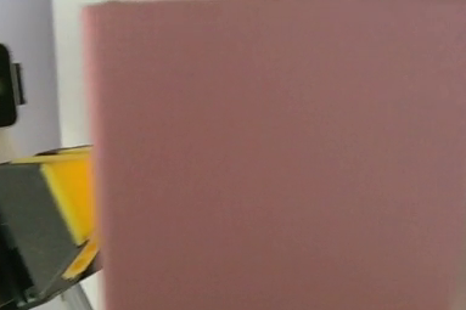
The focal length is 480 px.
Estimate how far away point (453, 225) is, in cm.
5.8
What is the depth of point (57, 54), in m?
0.570
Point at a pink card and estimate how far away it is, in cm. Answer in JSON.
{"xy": [282, 136], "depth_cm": 5.5}
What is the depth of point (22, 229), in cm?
18.7
